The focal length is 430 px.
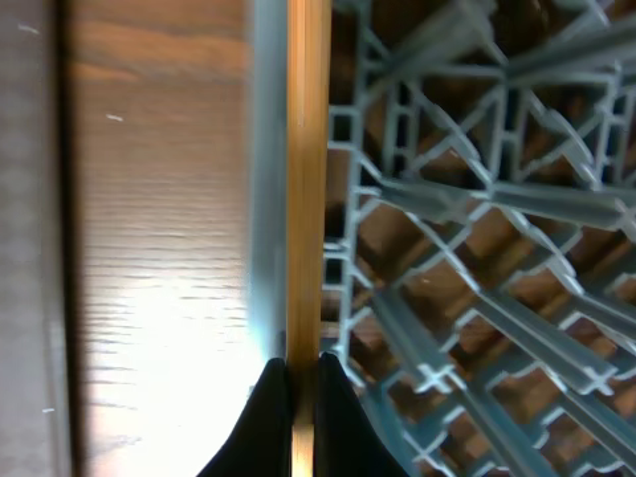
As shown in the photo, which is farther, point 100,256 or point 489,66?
point 100,256

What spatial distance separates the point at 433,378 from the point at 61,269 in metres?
0.18

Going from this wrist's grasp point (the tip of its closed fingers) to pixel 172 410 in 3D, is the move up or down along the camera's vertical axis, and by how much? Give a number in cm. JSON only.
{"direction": "down", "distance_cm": 6.1}

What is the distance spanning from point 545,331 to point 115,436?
0.735ft

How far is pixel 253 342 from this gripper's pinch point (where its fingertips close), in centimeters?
13.7

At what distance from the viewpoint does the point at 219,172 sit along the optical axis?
0.689ft

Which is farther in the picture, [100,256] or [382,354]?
[382,354]

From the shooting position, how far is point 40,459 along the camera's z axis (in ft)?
0.75

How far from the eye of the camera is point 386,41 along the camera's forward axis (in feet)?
0.65

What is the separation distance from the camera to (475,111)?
0.640 ft

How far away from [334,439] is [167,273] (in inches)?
6.95

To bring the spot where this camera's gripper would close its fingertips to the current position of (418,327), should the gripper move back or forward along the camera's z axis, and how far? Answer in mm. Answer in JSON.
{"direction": "forward", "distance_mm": 68}

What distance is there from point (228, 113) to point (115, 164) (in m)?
0.06

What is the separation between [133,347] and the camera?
22.5cm

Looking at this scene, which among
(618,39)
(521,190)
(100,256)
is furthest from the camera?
(100,256)

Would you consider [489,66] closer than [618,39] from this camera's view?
No

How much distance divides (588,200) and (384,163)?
83mm

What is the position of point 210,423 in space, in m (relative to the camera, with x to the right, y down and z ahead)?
(-0.061, 0.104, 0.237)

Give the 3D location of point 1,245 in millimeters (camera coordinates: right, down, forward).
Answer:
(-159, 4, 205)

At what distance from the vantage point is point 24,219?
203 millimetres

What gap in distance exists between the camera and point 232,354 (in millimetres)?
230

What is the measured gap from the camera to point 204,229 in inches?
8.47

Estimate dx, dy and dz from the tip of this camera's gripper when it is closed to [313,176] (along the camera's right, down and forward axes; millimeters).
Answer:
(5, -46, -17)

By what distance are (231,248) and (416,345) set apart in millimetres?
109

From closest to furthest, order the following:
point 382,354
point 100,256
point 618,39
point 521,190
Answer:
1. point 618,39
2. point 521,190
3. point 100,256
4. point 382,354

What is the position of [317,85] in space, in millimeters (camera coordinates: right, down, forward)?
(0, -26, 74)

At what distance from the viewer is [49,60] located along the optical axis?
0.19 m
